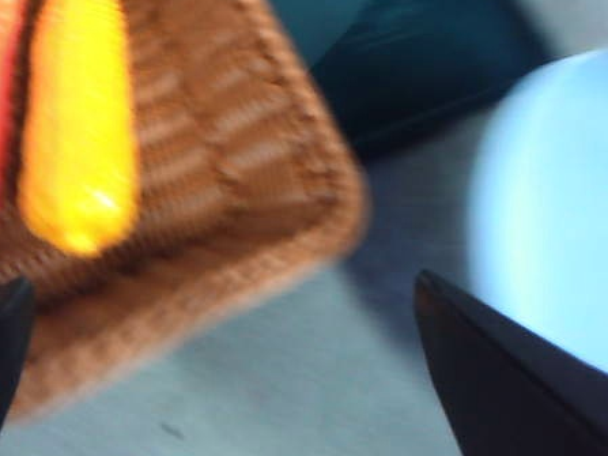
Should a person facing the camera turn left to look at the corn?
No
To hold on to the corn with a single half-width crop, which side should I cut away, left or right?
Right
